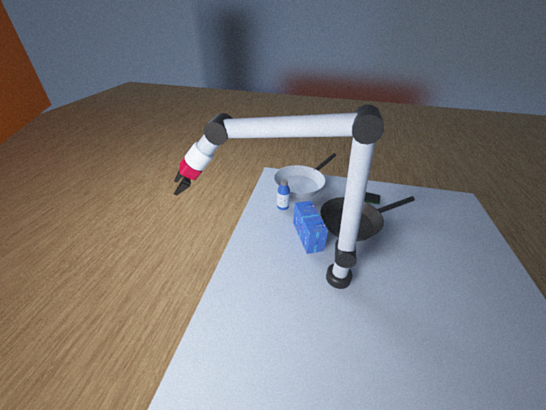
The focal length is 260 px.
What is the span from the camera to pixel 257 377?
608 mm

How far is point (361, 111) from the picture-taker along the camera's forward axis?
0.516 metres

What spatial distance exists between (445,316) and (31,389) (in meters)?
1.794

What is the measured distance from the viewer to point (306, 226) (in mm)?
876

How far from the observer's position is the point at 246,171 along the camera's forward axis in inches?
113.09

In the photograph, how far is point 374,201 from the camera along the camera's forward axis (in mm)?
1148

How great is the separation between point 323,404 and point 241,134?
2.068ft

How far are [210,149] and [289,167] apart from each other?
68.2 cm

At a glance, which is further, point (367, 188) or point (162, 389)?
point (367, 188)

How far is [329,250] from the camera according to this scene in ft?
3.034

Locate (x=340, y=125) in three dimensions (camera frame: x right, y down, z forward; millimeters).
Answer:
(137, -160, 526)

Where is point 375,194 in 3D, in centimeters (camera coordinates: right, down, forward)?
(46.4, -4.8, 118.9)

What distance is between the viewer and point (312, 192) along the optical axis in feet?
3.722

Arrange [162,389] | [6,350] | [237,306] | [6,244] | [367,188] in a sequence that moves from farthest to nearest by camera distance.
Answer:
1. [6,244]
2. [6,350]
3. [367,188]
4. [237,306]
5. [162,389]

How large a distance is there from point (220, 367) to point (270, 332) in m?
0.146

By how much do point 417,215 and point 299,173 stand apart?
55.8 centimetres

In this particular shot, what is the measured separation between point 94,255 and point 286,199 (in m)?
1.619

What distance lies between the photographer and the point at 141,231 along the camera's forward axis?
6.857 feet

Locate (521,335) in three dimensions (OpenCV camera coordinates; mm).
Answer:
(665, 348, 699)

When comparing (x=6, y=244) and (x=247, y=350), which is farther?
(x=6, y=244)

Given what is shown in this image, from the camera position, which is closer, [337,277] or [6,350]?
[337,277]

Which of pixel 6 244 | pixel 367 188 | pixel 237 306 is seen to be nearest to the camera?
pixel 237 306

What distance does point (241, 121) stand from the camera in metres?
0.612
